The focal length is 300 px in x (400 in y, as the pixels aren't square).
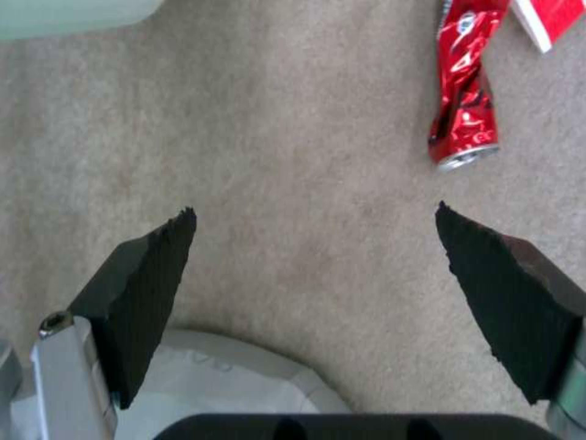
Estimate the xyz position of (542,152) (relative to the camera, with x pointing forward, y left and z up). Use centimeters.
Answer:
(29.2, -24.6, 5.0)

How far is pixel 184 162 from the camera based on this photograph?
1.180 feet

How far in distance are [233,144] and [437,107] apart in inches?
8.71

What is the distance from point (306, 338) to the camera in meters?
0.371

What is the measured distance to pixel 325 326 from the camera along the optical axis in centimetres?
36.4

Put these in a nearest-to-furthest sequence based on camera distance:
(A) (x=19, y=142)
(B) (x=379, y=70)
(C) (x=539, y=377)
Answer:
(C) (x=539, y=377) < (B) (x=379, y=70) < (A) (x=19, y=142)

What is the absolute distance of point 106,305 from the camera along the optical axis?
7.1cm

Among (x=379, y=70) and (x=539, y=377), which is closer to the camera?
(x=539, y=377)

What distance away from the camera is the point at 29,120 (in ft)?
1.266

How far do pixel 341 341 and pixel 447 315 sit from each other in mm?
123

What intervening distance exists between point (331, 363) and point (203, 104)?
0.280m

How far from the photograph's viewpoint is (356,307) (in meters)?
0.353

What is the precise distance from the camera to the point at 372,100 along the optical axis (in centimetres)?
31.1

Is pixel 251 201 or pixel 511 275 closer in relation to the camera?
pixel 511 275

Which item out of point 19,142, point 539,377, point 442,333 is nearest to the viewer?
point 539,377

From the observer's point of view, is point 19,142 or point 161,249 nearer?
point 161,249

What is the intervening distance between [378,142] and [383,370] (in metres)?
0.205

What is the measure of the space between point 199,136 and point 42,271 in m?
0.293

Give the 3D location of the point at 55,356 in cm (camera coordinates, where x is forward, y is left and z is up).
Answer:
(6.1, 4.9, -2.1)

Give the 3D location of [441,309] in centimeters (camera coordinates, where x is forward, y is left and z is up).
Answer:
(33.6, -16.7, -7.5)

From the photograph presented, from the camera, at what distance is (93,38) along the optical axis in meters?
0.353

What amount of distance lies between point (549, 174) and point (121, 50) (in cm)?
47.4

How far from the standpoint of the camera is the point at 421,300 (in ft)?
1.110
